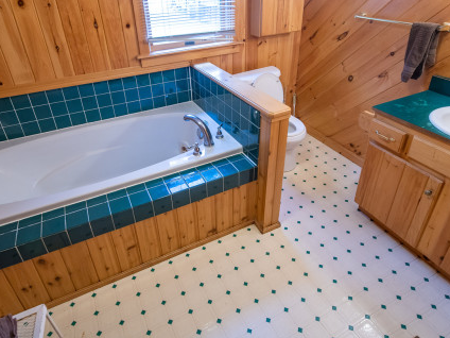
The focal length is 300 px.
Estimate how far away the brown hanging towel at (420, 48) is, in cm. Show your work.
Edge pixels: (425, 22), (415, 79)
Physical span: about 35.0 cm
Span in pixels = sqrt((425 - 415)^2 + (79 - 22)^2) = 58 px
Distance = focal length * physical span / span in pixels = 300 * 35.0 / 58 = 181.0 cm
